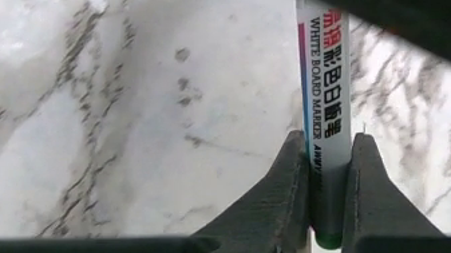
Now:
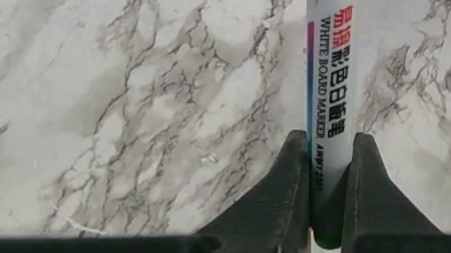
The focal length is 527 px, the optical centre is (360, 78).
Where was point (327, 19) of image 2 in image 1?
moved
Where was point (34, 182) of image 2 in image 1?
out of view
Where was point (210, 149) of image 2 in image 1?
out of view
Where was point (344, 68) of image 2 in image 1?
moved
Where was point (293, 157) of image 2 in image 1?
on the gripper
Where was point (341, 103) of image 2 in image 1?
moved
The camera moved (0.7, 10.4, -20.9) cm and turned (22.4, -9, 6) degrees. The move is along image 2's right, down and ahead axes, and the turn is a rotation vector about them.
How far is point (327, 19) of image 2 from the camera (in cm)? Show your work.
In image 1: it moved, so can't triangulate
Depth ≈ 10.0 cm
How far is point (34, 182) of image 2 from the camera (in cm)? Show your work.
In image 1: out of view, so can't triangulate
Depth ≈ 29.3 cm
